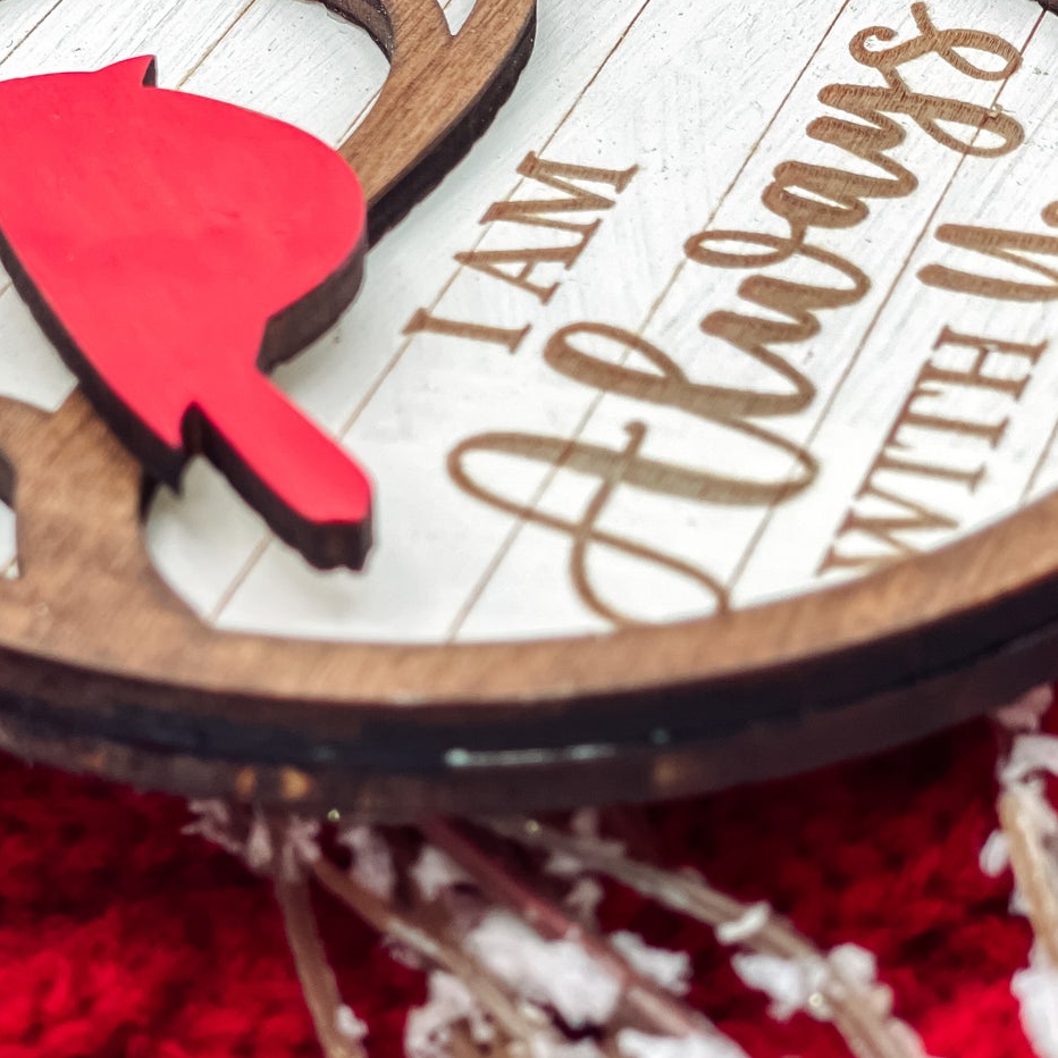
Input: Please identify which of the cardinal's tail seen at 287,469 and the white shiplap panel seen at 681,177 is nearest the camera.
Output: The cardinal's tail
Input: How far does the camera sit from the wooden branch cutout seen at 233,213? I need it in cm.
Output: Approx. 21.0 cm
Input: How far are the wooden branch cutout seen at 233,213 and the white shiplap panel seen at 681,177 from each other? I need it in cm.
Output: Approx. 3.4 cm
